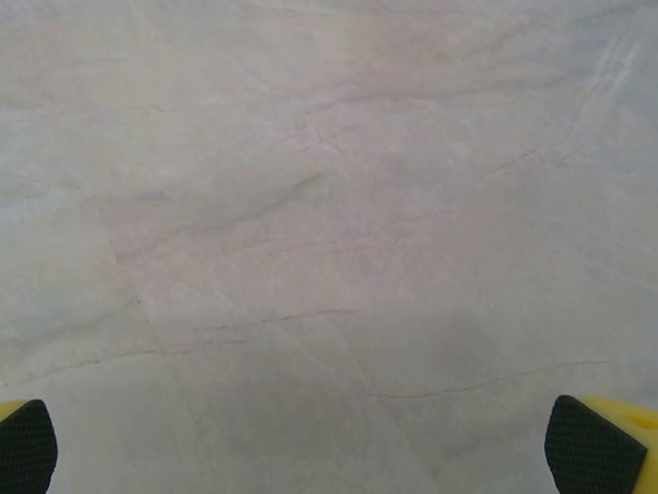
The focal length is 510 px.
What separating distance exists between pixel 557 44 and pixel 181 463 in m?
0.30

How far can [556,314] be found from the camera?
0.19 metres

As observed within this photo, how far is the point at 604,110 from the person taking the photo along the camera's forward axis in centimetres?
26.6

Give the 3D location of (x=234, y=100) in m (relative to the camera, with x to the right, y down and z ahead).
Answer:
(-0.050, -0.077, 0.261)

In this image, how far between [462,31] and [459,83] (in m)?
0.05

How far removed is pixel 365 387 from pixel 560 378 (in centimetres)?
6.6

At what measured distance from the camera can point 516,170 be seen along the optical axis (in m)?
0.24

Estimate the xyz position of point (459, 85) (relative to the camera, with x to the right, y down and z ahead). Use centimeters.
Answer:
(6.9, -8.6, 27.4)

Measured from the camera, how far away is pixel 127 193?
0.722ft

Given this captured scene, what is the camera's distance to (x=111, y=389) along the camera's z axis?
16.7 centimetres

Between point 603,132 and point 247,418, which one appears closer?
point 247,418

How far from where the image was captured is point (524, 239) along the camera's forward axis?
0.21m

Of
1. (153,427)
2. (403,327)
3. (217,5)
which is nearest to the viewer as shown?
(153,427)

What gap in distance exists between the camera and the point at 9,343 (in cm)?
17.5

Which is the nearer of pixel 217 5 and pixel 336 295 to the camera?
pixel 336 295

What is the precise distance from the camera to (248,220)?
21.4 centimetres

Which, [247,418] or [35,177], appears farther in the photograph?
[35,177]

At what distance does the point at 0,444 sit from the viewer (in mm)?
76

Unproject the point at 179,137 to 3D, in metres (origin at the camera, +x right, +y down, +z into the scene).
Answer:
(-0.073, -0.054, 0.243)

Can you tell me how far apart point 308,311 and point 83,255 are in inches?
3.73

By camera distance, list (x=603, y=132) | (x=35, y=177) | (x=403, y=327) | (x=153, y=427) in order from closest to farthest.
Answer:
(x=153, y=427) → (x=403, y=327) → (x=35, y=177) → (x=603, y=132)

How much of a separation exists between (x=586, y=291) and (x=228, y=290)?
13.6 centimetres

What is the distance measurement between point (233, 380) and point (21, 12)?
292 mm
